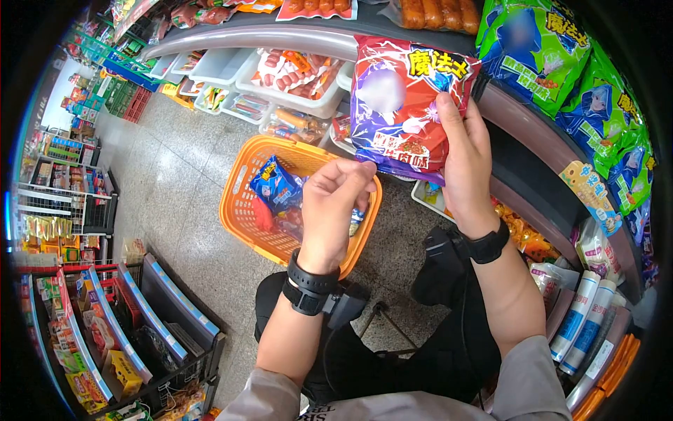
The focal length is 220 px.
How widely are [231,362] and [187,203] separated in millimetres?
898

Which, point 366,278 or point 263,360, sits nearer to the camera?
point 263,360

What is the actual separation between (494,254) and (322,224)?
19.0 cm

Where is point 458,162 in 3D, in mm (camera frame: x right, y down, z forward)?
(106, -46, 166)

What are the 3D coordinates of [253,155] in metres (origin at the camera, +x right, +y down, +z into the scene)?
(-0.267, -0.185, 0.623)

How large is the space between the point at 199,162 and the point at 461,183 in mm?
1175

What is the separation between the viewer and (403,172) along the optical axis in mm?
223

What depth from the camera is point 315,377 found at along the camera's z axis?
313 mm

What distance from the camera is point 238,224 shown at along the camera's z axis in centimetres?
61.6

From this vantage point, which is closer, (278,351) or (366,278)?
(278,351)

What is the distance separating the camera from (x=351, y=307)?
0.252m

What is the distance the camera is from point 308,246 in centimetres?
23.0

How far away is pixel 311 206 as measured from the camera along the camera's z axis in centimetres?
23.3

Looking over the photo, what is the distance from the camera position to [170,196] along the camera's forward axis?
0.979 metres

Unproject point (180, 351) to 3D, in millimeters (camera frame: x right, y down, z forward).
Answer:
(-669, 580, 583)

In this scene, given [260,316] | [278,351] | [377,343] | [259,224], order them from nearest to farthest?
[278,351] → [260,316] → [259,224] → [377,343]

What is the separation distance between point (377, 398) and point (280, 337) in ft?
0.573

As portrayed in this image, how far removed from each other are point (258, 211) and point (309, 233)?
527mm

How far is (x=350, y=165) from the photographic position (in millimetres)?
238

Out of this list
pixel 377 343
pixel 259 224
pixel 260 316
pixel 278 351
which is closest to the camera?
pixel 278 351

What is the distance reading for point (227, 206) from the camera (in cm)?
60.2

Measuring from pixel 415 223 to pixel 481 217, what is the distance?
1.900 feet

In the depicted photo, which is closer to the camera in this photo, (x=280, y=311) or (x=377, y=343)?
(x=280, y=311)
